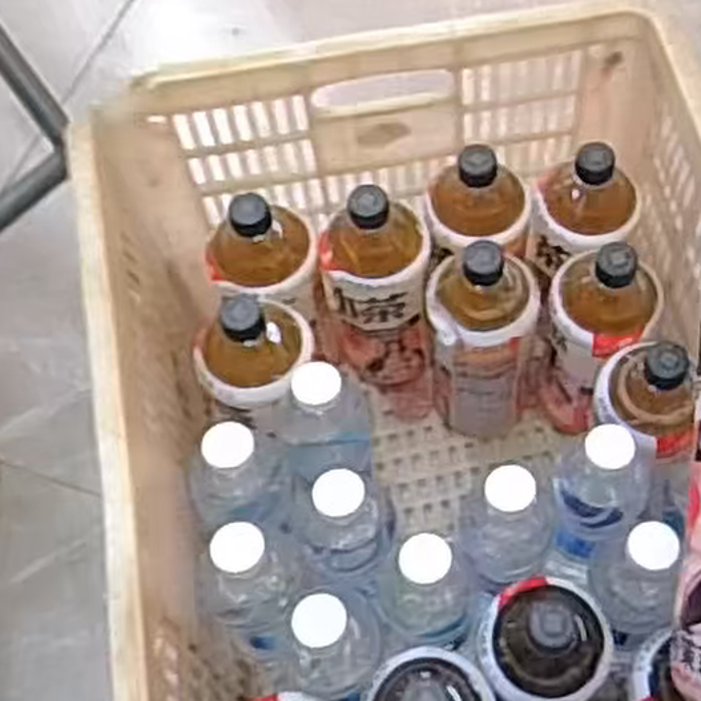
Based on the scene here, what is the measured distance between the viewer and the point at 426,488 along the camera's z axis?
88.7 cm

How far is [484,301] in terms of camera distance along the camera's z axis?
29.09 inches

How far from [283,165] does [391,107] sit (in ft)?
0.309

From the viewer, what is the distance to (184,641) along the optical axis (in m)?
0.612

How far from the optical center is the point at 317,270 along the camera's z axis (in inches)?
31.70

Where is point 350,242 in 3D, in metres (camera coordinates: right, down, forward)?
(0.003, -0.082, 0.791)

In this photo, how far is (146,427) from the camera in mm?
642

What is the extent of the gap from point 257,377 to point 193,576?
16.6cm

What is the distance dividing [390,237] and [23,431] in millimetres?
388

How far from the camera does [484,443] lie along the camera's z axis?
35.64 inches

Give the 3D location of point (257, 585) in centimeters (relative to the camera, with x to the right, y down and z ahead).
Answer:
(-6.3, 16.8, 74.3)

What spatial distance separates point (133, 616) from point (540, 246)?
1.463ft

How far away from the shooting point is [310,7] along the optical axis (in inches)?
47.09

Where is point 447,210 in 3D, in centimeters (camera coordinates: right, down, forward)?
(7.9, -10.9, 80.4)

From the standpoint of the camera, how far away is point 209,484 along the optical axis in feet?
2.402

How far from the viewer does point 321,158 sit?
0.804 m
